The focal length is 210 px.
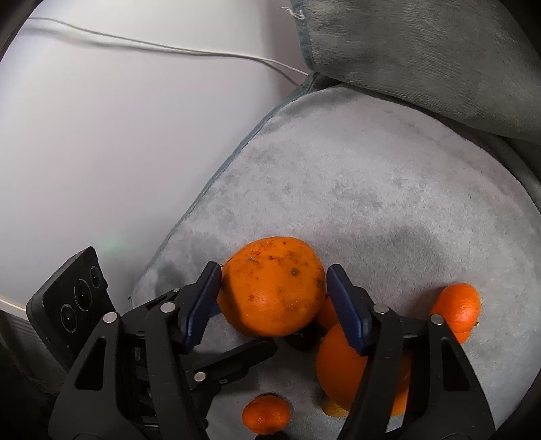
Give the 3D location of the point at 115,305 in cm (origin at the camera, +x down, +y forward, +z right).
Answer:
(15.7, 25.7, -26.9)

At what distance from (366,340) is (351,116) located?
190 mm

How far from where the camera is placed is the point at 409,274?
116mm

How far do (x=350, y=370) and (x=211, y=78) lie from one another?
0.258 metres

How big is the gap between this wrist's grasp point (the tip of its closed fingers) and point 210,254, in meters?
0.097

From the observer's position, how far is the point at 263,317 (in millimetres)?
103

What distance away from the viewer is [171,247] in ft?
0.772

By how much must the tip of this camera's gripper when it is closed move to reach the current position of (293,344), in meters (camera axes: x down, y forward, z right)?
(0.062, 0.006, 0.015)

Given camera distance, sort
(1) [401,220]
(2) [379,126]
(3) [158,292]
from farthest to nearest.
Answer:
(3) [158,292] > (2) [379,126] > (1) [401,220]

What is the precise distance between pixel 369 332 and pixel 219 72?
0.240 meters

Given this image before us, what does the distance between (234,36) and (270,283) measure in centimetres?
22.8

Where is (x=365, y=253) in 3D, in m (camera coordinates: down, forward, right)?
(0.028, 0.137, 0.067)

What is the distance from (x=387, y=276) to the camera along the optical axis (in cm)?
12.4

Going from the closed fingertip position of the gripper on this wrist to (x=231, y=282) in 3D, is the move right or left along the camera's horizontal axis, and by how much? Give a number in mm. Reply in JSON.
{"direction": "left", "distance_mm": 25}

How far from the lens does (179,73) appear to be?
0.500 feet

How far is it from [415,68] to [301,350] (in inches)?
9.52

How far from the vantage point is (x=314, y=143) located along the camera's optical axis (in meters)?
0.190

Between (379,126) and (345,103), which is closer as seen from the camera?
(379,126)

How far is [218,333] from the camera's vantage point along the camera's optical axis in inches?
6.49

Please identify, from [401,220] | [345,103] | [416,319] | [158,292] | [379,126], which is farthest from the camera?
[158,292]

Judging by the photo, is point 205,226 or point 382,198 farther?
point 205,226

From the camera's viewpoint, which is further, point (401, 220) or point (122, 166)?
point (122, 166)

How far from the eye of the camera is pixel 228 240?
0.651 ft

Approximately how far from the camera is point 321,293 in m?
0.117

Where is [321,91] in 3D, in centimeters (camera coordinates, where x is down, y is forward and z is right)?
(-13.5, 19.8, 5.5)

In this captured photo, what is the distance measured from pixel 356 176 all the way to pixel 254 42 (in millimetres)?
179

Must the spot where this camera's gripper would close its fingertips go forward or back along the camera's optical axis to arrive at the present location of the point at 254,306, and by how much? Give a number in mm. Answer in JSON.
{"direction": "back", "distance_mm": 24}
